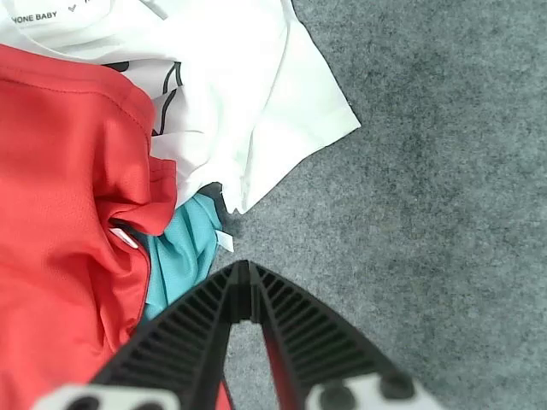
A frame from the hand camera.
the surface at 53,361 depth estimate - 206 mm
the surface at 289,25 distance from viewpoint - 209 mm
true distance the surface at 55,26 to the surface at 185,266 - 141 mm
